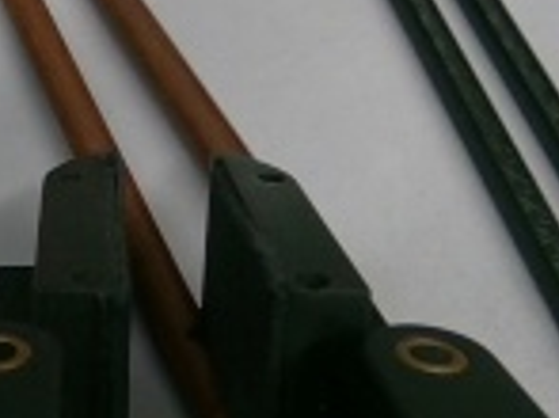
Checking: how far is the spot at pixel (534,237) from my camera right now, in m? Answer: 0.132
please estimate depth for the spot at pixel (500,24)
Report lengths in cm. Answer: 14.6
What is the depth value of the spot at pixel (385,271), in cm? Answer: 12.6
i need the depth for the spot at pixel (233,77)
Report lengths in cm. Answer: 13.2
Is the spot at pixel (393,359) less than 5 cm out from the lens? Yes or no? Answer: No
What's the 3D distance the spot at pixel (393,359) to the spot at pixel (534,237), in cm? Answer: 6.6
